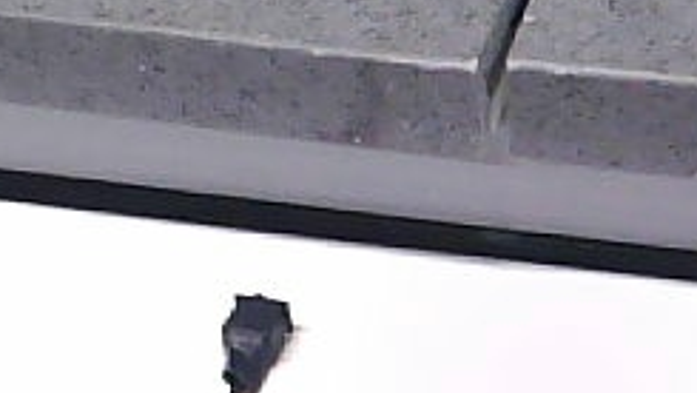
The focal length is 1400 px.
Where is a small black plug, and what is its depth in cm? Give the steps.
Pixel: (257, 331)
Edges: (231, 381), (272, 300)
Size in the image = √((272 - 231)² + (381 - 300)²) = 91 px
Physical size ≈ 3.5 cm
Distance = focal length · physical size / size in the image = 1400 · 3.5 / 91 = 53.8 cm
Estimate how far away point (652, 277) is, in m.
0.540
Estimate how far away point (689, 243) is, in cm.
53.2
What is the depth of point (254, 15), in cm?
49.2
